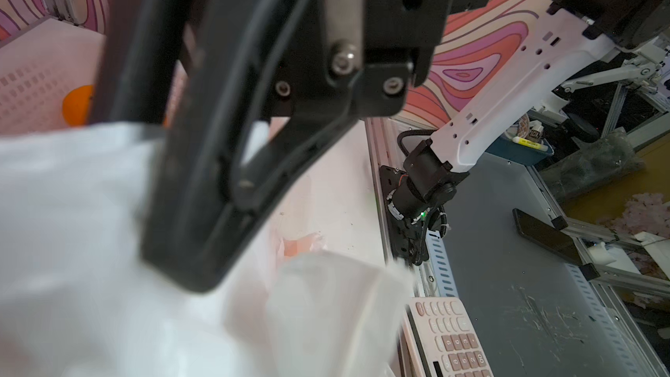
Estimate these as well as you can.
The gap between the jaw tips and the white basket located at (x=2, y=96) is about 442 mm.
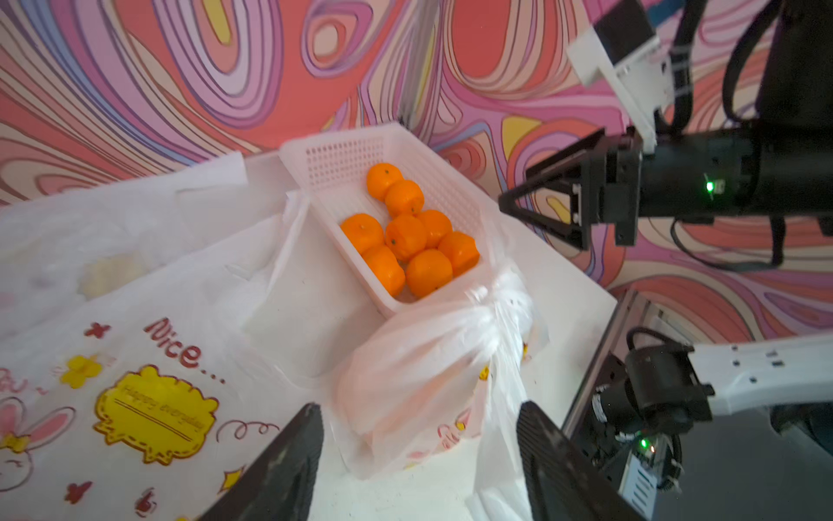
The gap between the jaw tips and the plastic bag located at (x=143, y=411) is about 362 mm.
